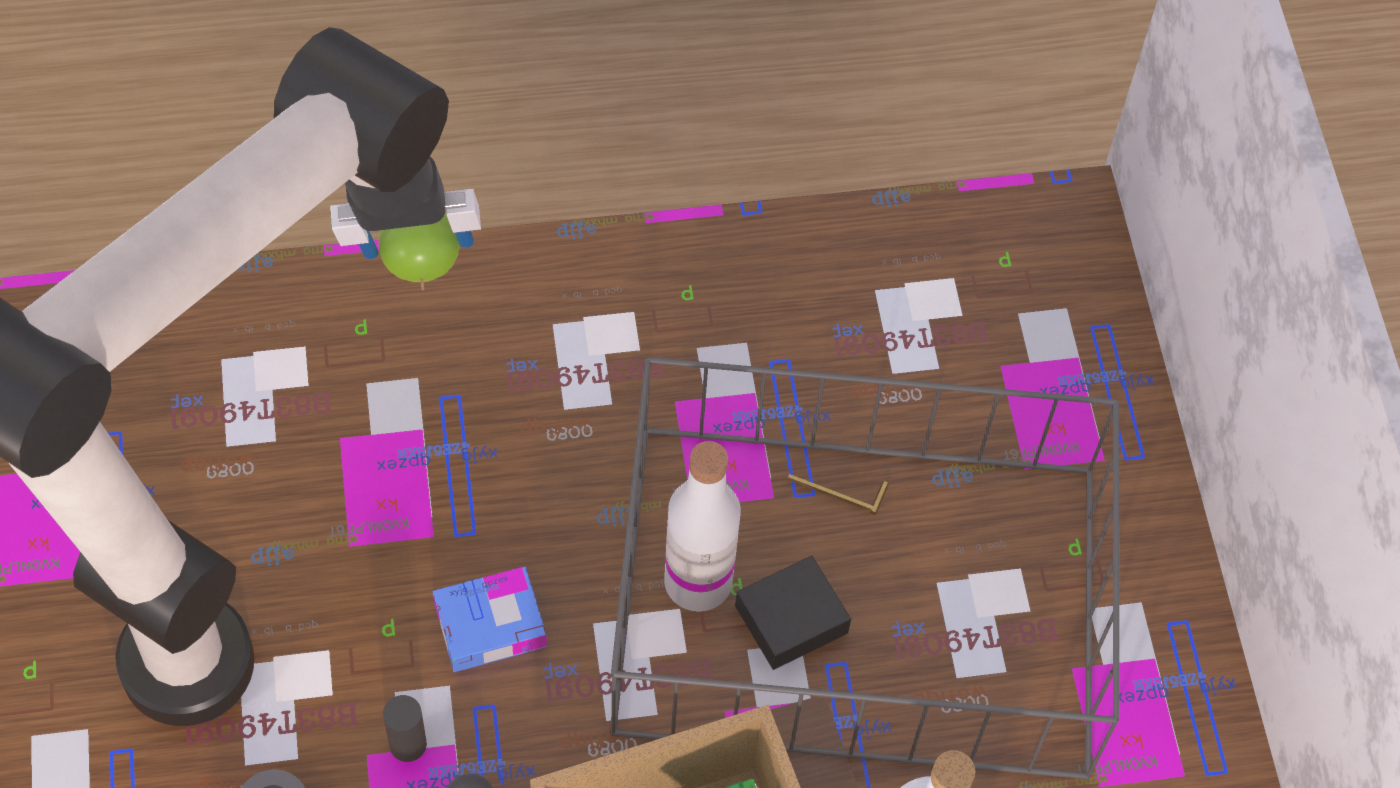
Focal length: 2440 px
the cylinder @ [405, 728] camera range ... 1.99 m
the bottle @ [702, 532] camera depth ... 2.00 m
estimated 3D distance, the box @ [792, 612] to the bottle @ [702, 532] ... 0.14 m
distance from the spot at [113, 419] to the cylinder @ [405, 728] ... 0.43 m
